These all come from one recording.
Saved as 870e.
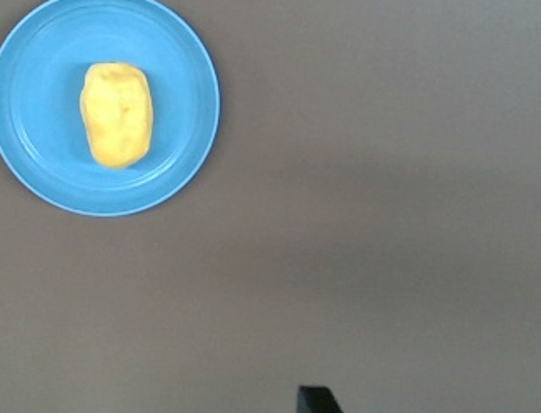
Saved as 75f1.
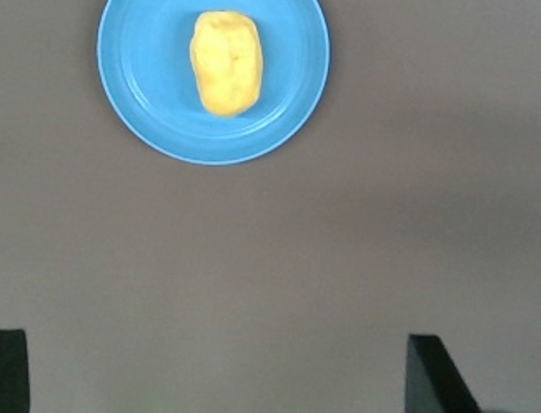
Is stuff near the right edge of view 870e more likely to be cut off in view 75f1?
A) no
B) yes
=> B
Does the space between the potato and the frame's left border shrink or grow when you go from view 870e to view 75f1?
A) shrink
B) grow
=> B
